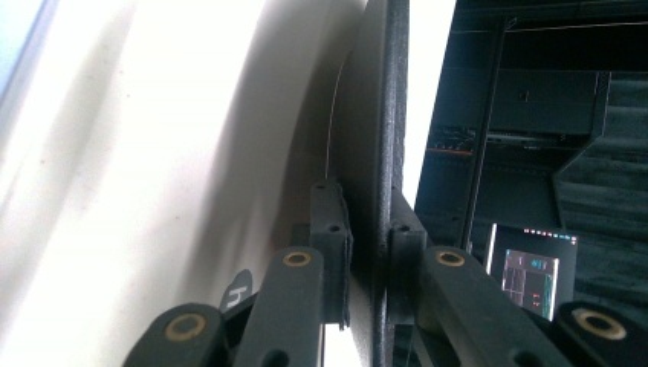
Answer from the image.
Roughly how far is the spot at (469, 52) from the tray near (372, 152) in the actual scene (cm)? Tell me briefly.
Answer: approx 151.6cm
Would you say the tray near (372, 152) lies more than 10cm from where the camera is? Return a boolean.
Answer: false
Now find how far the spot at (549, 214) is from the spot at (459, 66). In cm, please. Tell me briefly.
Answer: approx 80.9cm
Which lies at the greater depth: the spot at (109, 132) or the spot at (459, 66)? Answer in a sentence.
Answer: The spot at (459, 66) is the farther one.
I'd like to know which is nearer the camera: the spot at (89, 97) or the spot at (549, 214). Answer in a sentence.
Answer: The spot at (89, 97) is closer to the camera.
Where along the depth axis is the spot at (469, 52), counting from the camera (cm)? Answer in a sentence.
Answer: The depth is 136.9cm.
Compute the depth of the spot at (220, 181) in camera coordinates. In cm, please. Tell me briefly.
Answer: 10.5cm.
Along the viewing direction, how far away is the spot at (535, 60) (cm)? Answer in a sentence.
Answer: Its depth is about 130.2cm.
